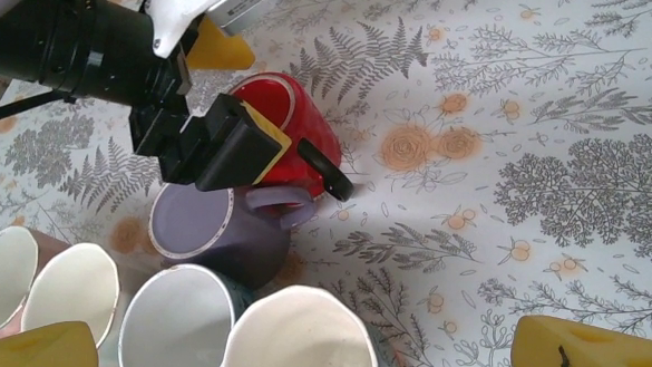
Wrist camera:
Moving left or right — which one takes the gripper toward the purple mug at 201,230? left
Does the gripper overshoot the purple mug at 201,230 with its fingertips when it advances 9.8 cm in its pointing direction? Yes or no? no
